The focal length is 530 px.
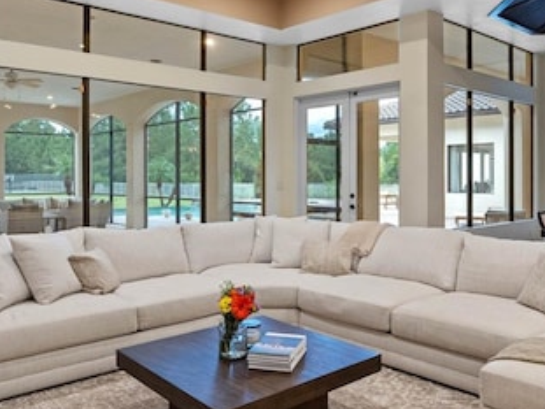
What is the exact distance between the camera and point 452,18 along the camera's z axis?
6071mm

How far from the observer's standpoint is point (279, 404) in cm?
249

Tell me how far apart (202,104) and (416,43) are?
2772 mm

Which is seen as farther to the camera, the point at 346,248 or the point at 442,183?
the point at 442,183

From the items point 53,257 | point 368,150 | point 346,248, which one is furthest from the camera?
point 368,150

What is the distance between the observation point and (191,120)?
689cm

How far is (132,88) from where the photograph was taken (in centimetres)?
627

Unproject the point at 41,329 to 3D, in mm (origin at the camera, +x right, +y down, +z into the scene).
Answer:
(-1418, 757, 3389)

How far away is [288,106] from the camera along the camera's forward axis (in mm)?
7389

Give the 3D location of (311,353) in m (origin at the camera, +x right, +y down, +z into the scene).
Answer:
(0.22, 0.82, 2.99)

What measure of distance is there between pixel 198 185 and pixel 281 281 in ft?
9.55

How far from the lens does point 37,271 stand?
12.5ft

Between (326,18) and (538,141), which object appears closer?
(326,18)

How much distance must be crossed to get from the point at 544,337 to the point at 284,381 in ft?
4.59

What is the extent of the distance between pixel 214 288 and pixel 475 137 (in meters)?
4.42

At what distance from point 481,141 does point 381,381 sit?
4.68 meters

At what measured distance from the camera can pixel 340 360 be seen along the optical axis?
2872 mm

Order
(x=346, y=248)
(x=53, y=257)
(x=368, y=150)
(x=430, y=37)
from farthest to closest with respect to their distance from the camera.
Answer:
(x=368, y=150) → (x=430, y=37) → (x=346, y=248) → (x=53, y=257)

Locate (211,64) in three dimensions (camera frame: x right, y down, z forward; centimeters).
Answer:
(-78, -181, 680)

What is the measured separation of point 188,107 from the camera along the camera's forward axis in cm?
683

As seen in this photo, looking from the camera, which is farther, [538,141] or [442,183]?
[538,141]

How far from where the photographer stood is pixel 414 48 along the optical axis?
583 cm

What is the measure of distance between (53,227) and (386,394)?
4157 millimetres
